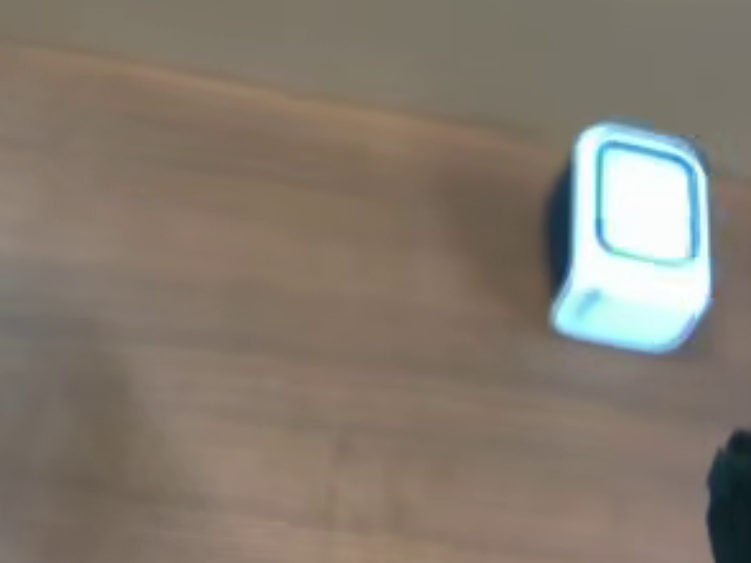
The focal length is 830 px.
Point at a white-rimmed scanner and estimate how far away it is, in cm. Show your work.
Position in the image: (630, 222)
Opposite edges: (631, 126), (631, 347)
Span in pixels = 347 − 126 = 221 px
Actual span ≈ 14.8 cm
Distance = focal length × actual span / span in pixels = 830 × 14.8 / 221 = 55.6 cm
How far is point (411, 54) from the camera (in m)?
0.631
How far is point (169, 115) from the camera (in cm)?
62.2
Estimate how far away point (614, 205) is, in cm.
53.3
